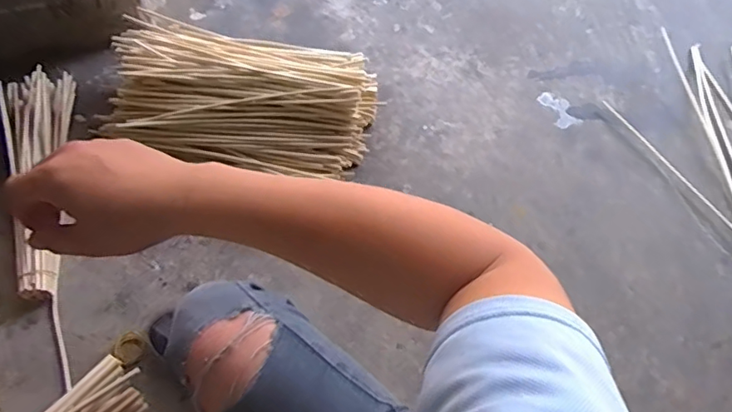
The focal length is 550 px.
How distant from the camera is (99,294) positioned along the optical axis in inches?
39.05

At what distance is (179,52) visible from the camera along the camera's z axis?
108.4 centimetres

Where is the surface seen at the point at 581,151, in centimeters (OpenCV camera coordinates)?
(45.8, -11.5, 114.7)

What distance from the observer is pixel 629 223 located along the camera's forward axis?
1053mm

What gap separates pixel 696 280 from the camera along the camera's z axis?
1.009 m

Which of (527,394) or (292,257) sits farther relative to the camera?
(292,257)

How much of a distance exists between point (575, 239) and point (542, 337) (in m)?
0.829

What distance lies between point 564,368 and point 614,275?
0.856m

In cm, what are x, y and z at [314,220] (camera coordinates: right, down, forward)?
(-3.3, 1.0, 35.7)

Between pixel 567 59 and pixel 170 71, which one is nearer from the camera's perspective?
pixel 170 71

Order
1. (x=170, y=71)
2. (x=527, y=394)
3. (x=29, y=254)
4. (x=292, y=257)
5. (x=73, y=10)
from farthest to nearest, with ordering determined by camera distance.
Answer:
1. (x=73, y=10)
2. (x=170, y=71)
3. (x=29, y=254)
4. (x=292, y=257)
5. (x=527, y=394)

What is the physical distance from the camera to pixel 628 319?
0.987 m

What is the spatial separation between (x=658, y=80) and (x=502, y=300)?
116.2 cm

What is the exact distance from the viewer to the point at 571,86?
4.061 ft

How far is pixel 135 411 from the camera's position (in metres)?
0.596

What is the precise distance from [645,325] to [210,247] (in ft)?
2.669

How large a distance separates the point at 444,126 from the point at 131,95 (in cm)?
63.1

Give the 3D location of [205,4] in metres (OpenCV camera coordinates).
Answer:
(-0.381, -0.480, 1.318)

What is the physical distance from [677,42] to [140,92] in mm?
1199

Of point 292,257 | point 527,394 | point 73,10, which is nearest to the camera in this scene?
point 527,394

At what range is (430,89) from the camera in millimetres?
1232

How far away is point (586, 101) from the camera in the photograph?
1217 mm
